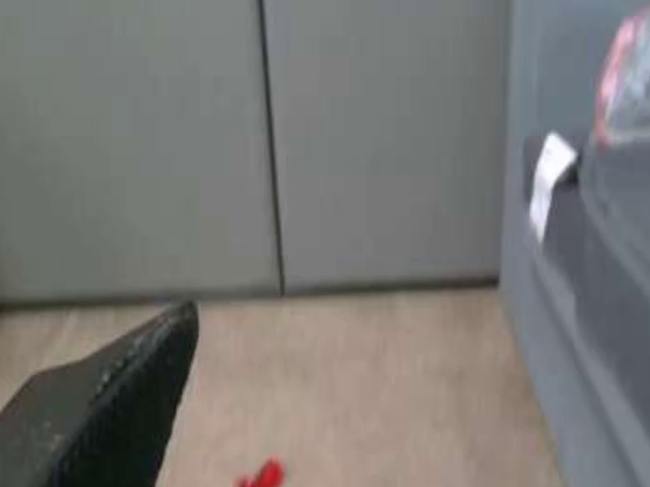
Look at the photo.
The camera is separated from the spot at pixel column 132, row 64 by 103 cm.
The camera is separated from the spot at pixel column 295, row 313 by 110 cm.
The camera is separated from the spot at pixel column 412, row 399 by 90 cm.
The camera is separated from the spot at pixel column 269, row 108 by 106 cm.
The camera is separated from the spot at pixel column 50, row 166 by 109 cm.
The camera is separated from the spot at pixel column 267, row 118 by 106 cm.
